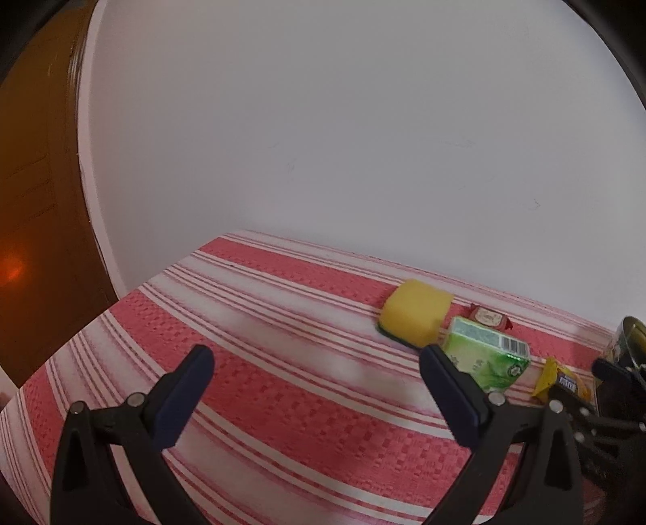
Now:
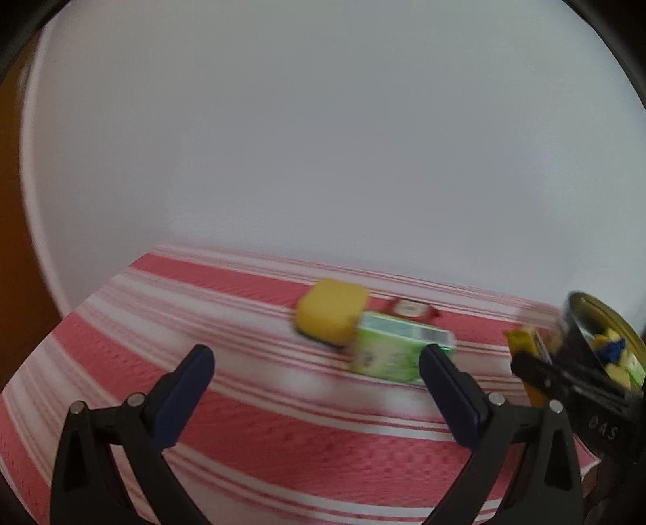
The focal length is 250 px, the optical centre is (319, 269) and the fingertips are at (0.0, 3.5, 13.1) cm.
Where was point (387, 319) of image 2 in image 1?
[474, 326]
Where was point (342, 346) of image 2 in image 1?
[421, 348]
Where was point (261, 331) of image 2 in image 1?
[343, 326]
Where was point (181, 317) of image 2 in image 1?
[258, 305]
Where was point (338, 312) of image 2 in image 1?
[421, 315]
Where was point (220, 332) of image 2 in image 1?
[300, 324]
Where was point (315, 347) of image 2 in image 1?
[396, 347]
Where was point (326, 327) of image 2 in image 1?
[410, 329]
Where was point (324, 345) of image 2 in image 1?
[405, 346]
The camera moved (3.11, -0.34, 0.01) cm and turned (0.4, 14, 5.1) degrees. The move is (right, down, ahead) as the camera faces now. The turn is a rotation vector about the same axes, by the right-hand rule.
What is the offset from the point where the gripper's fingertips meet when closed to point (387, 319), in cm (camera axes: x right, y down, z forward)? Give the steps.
In image 1: (474, 326)
Lens distortion: too large to triangulate
Depth by eye ~ 20.9 cm
Right of the camera ~ 5.9 cm
Down from the camera ~ 4.4 cm
Offset = (right, down, depth) - fingertips = (5.9, 4.4, 20.9) - (0.0, 3.5, 13.1) = (5.9, 0.9, 7.8) cm
Would closing now pinch that exact spot? no
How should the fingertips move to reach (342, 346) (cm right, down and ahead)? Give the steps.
In image 1: (421, 348)
Lens distortion: too large to triangulate
Depth by eye ~ 25.3 cm
Right of the camera ~ 2.4 cm
Down from the camera ~ 8.1 cm
Offset = (right, down, depth) - fingertips = (2.4, 8.1, 25.3) - (0.0, 3.5, 13.1) = (2.4, 4.6, 12.2) cm
Would closing now pinch that exact spot? no
